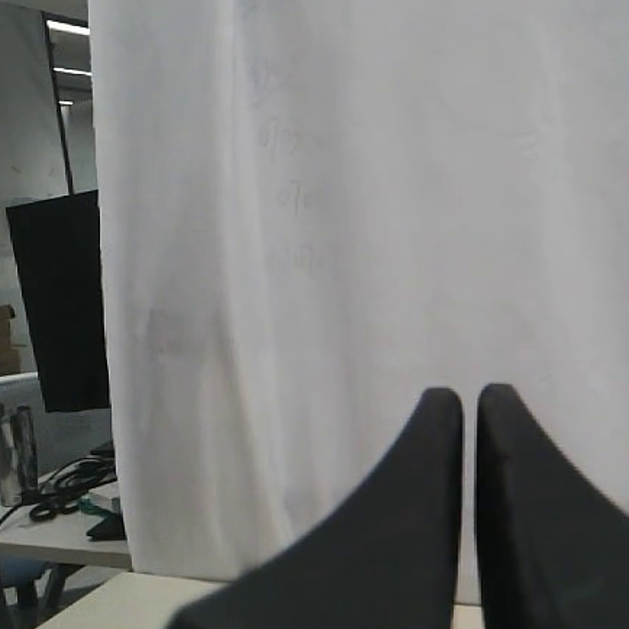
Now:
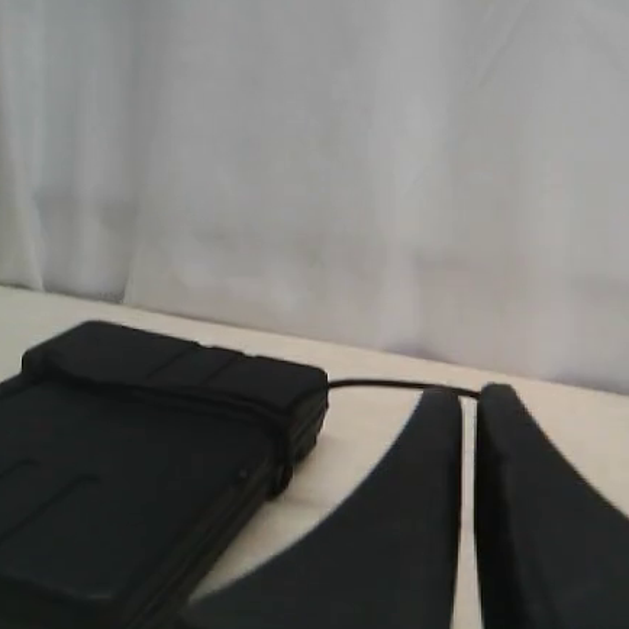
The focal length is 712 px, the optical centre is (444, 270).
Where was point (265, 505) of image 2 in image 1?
out of view
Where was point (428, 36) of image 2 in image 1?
[603, 311]
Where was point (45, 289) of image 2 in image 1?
hidden
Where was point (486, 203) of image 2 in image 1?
out of view
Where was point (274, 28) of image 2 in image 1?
[465, 329]
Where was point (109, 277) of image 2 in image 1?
hidden
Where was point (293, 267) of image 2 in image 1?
hidden
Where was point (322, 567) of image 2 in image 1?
on the gripper
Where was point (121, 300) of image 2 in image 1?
hidden
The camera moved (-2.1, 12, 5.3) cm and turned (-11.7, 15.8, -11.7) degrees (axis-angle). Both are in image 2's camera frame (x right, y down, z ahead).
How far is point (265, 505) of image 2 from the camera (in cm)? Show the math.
Same point in image 1: out of view, so can't triangulate
Depth ≈ 48.9 cm
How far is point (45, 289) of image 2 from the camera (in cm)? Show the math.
Same point in image 1: hidden, so can't triangulate
Depth ≈ 81.0 cm
